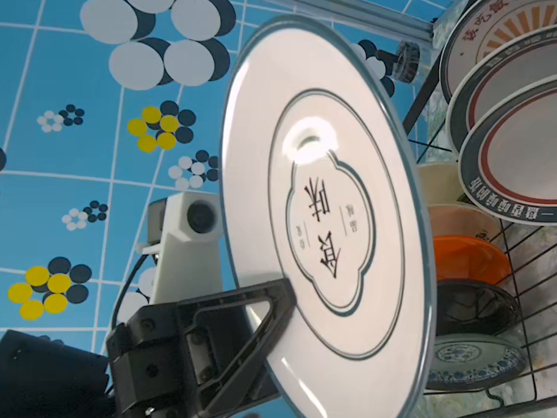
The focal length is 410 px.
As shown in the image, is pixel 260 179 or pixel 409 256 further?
pixel 260 179

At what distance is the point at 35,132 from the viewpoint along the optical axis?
0.790m

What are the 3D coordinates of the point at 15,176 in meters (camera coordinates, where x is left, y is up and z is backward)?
(0.365, 0.048, -0.785)

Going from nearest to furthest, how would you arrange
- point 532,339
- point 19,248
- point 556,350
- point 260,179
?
point 260,179 → point 556,350 → point 532,339 → point 19,248

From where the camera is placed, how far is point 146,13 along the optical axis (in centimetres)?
81.0

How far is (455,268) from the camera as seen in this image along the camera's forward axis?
16.82 inches

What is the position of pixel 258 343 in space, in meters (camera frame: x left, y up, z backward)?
(0.007, -0.072, -0.251)

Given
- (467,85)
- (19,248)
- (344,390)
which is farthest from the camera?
(19,248)

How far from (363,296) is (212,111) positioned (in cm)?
68.1

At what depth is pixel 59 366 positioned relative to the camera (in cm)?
32.0

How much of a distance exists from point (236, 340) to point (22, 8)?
725 millimetres

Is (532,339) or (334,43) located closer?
(334,43)

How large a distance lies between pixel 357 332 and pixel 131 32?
2.473 feet

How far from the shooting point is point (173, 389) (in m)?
0.264

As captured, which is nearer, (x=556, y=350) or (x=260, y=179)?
(x=260, y=179)

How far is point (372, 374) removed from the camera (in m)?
0.169

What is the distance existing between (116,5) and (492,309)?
2.477 feet

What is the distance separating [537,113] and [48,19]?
0.782 m

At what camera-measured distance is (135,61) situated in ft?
2.642

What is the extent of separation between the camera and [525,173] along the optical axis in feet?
0.986

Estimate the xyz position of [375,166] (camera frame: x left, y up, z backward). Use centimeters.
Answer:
(-3.6, 1.5, -14.8)

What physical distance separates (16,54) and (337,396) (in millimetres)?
780

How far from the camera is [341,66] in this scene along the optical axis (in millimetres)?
151
